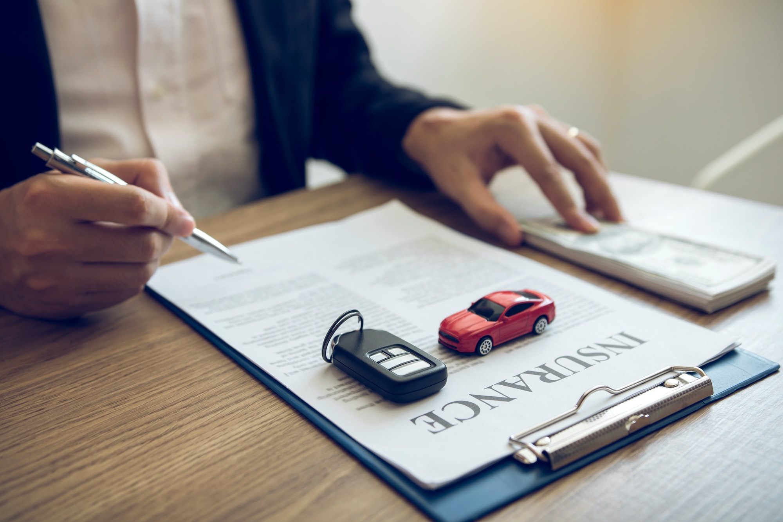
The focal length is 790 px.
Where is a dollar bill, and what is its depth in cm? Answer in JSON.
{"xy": [658, 260], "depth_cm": 51.6}
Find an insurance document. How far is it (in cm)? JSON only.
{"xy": [415, 307], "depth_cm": 47.1}
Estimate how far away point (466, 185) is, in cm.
61.9
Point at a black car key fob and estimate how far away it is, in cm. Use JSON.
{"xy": [383, 361], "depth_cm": 39.2}
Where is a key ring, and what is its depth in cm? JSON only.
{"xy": [336, 326], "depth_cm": 40.7}
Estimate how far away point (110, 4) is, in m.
0.639
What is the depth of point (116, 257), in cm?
45.7
